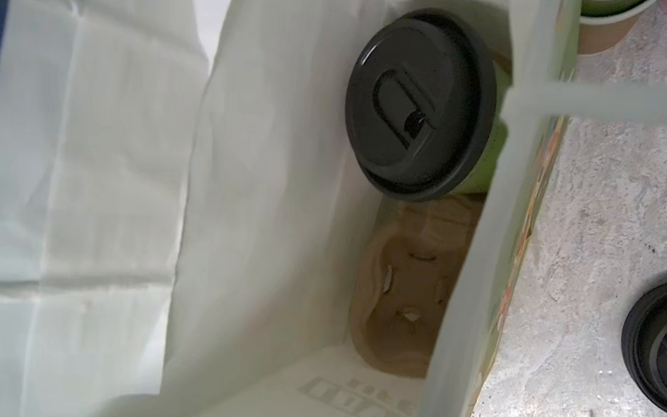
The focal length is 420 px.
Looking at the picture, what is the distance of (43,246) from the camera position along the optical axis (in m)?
0.132

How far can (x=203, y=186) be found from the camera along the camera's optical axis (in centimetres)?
16.0

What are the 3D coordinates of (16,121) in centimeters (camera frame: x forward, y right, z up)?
(12.8, -7.4, 1.9)

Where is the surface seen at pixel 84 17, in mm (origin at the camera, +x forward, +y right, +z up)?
(129, -59, 44)

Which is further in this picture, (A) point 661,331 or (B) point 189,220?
(A) point 661,331

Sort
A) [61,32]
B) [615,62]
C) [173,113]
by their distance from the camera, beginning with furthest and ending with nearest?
[615,62] > [173,113] > [61,32]

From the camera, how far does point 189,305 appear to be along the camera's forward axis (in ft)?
0.549

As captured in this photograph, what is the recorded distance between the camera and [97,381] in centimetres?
14.6

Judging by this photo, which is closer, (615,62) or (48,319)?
(48,319)

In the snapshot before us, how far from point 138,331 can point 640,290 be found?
12.01 inches

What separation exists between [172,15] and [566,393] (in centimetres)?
32.4

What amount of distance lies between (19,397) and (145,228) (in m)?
0.051

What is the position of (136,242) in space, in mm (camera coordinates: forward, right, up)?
(148, -57, -11)

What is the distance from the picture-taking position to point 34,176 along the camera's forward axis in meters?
0.130

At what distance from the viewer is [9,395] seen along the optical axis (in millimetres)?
134

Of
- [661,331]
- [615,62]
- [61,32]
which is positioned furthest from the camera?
[615,62]

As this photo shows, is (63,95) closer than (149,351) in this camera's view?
Yes

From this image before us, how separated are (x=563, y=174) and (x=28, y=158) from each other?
29.7 centimetres

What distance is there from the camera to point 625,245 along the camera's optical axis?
0.272m

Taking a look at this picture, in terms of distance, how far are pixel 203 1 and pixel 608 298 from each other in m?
0.298

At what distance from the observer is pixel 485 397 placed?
31.7 cm

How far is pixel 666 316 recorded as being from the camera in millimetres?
234

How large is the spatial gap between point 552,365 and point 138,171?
0.969 feet
